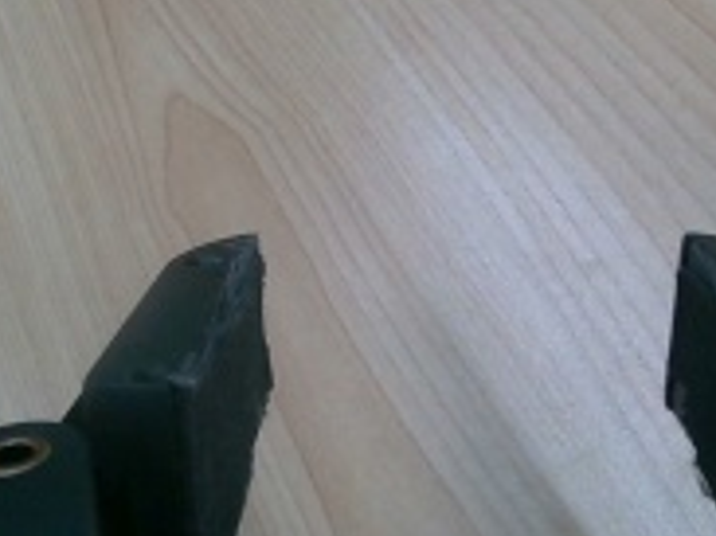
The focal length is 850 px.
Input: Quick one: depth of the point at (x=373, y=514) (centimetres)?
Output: 16.0 cm
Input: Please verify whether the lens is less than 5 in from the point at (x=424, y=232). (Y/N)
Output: N
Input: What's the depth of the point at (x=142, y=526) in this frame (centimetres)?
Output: 7.5 cm
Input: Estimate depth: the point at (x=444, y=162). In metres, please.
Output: 0.192 m
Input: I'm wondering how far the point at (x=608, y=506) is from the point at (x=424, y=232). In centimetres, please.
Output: 6.8 cm
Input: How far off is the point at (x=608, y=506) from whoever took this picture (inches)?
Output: 6.0 in
